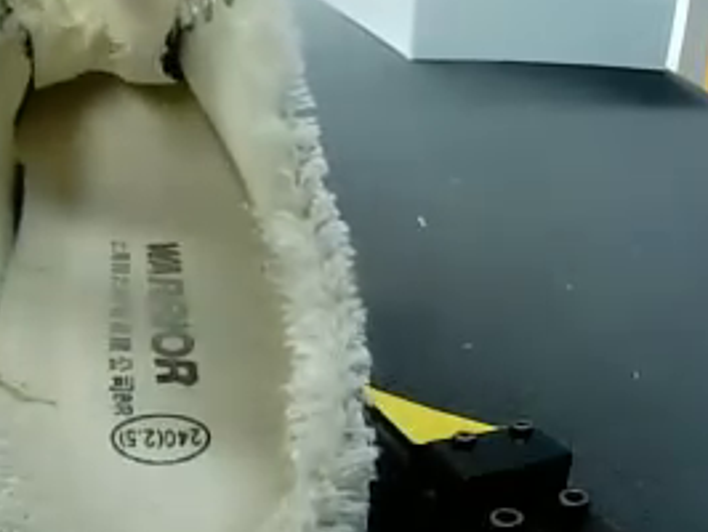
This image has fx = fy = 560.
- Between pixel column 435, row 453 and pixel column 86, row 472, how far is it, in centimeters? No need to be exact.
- 6 centimeters
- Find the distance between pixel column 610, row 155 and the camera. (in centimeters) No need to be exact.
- 28 centimeters
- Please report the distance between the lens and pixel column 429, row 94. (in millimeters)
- 317 millimeters
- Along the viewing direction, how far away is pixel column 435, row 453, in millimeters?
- 87 millimeters
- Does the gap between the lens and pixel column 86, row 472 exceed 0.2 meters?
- no
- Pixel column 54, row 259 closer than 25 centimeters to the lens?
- yes
